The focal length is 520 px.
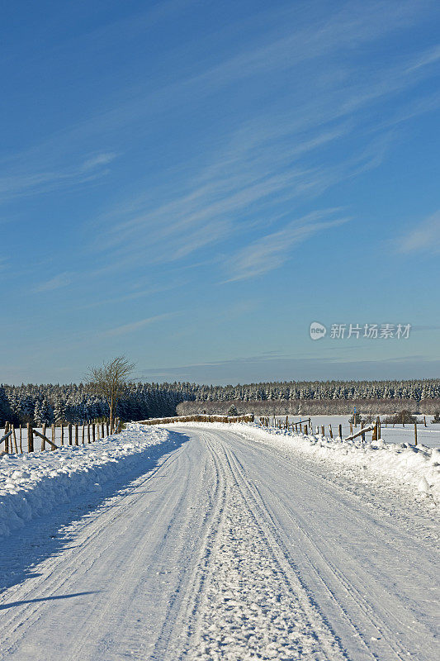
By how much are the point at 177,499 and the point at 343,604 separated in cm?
677

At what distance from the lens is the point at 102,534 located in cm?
832

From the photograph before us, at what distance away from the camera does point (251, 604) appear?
5.09 meters

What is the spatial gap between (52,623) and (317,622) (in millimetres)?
2405

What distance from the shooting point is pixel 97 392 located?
205ft

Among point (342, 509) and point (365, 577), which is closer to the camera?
point (365, 577)

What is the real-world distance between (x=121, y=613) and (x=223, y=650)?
4.26 feet

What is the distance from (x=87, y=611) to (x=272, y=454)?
1990 centimetres

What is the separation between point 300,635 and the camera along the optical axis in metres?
4.38

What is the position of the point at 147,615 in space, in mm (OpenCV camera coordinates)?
(-684, 2677, 4910)

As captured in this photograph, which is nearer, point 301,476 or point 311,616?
point 311,616

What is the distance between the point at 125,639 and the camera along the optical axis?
4.39 metres

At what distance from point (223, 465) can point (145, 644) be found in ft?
47.6

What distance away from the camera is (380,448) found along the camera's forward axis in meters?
22.3

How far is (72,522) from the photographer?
366 inches

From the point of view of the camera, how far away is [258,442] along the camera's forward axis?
118 feet

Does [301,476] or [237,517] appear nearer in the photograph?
[237,517]

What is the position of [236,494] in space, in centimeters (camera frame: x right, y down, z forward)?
(38, 374, 1191)

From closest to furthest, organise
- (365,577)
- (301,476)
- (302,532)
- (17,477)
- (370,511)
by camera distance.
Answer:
(365,577), (302,532), (370,511), (17,477), (301,476)

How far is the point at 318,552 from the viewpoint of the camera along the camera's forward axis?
7.06 meters

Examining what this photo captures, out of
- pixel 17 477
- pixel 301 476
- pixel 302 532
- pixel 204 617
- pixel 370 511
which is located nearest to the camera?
pixel 204 617

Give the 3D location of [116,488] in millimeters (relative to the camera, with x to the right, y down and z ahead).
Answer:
(-2666, 4085, 13477)

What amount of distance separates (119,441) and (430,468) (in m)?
24.9
